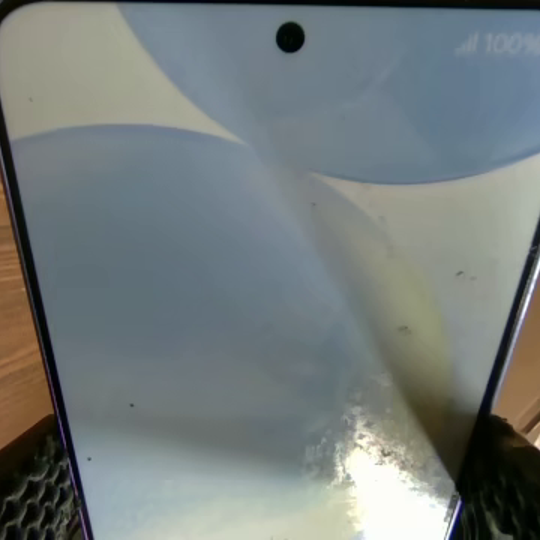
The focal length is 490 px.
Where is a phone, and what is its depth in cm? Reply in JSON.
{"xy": [287, 164], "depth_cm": 6.6}
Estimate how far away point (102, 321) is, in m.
0.077
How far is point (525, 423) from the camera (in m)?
0.870
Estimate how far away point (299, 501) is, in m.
0.097
